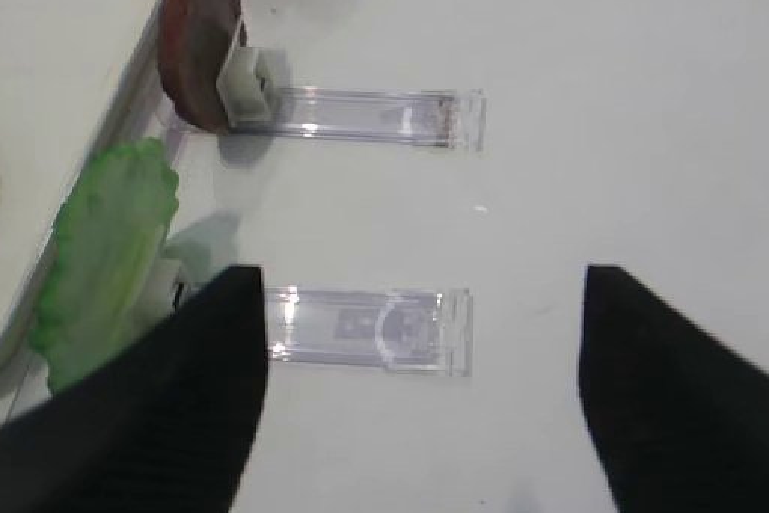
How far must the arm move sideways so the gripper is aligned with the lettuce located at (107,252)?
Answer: left: 0.120 meters
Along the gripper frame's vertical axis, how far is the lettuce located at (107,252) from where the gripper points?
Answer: down: 0.069 meters
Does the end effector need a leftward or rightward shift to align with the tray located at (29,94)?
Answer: left
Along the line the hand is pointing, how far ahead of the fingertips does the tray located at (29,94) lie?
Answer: around 0.314 meters
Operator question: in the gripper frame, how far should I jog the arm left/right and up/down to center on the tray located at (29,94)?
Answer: left: 0.229 meters, then down: 0.056 meters
